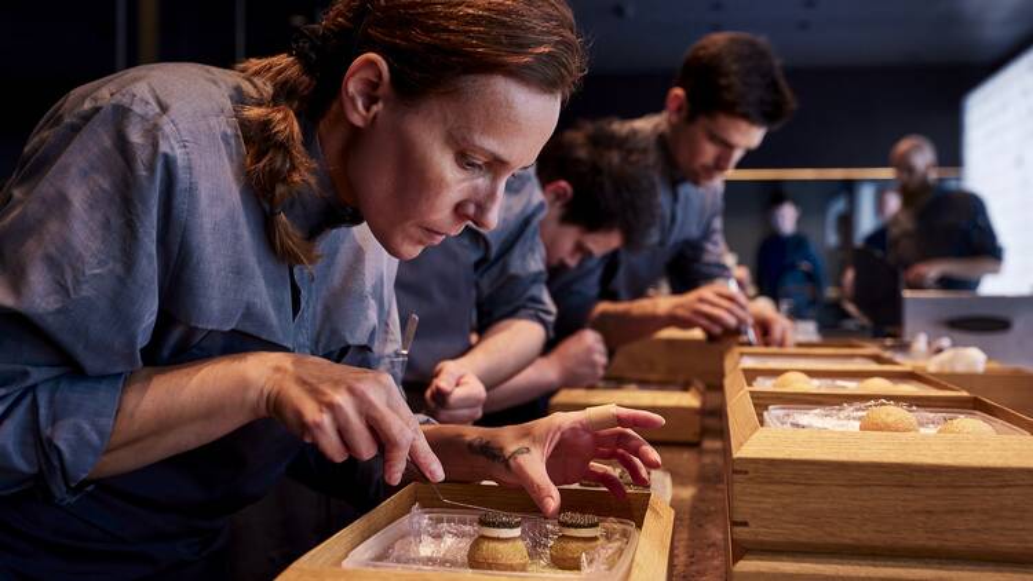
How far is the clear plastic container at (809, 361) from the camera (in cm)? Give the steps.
Opposite edges: (738, 360), (877, 361)
True size ≈ 26.2 cm
Size in the image = √((877 − 738)² + (361 − 360)²) = 139 px
Focal length ≈ 1060 px
Depth = focal length × true size ÷ size in the image = 1060 × 26.2 ÷ 139 = 199.8 cm
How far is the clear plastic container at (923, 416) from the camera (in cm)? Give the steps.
Opposite edges: (761, 421), (1023, 428)
True size ≈ 29.5 cm
Size in the image = √((1023 − 761)² + (428 − 421)²) = 262 px
Depth = focal length × true size ÷ size in the image = 1060 × 29.5 ÷ 262 = 119.4 cm
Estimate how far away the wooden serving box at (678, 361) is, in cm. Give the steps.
Opposite edges: (614, 353), (724, 359)
True size ≈ 32.6 cm
Size in the image = √((724 − 614)² + (359 − 353)²) = 110 px
Depth = focal length × true size ÷ size in the image = 1060 × 32.6 ÷ 110 = 314.1 cm
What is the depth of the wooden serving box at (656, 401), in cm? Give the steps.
Opposite edges: (549, 410), (702, 414)
True size ≈ 30.4 cm
Size in the image = √((702 − 549)² + (414 − 410)²) = 153 px
Depth = focal length × true size ÷ size in the image = 1060 × 30.4 ÷ 153 = 210.6 cm
